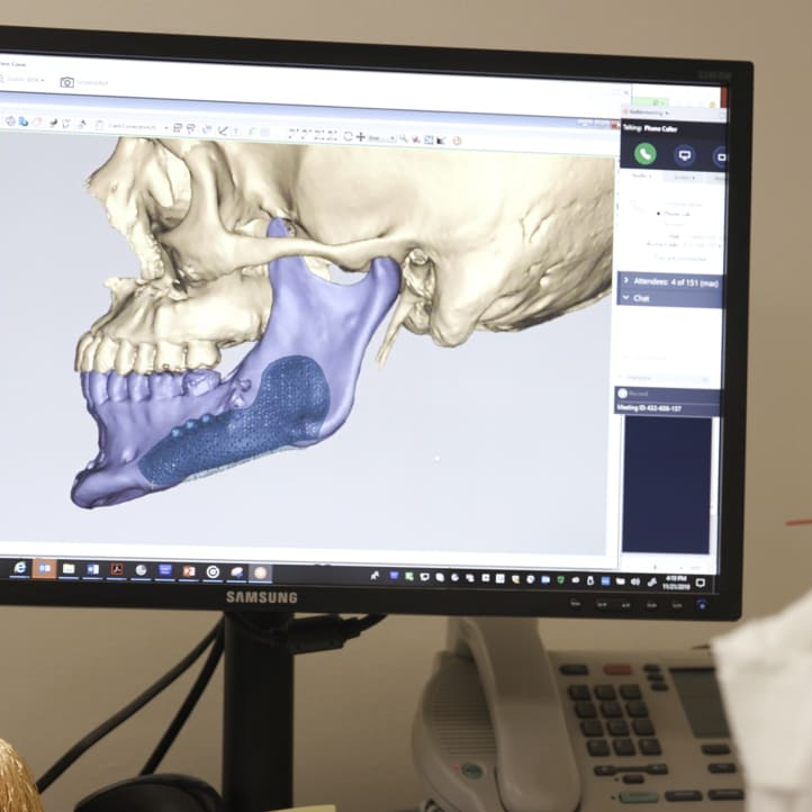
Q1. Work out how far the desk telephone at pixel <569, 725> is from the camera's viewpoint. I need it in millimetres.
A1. The depth is 1213 mm.

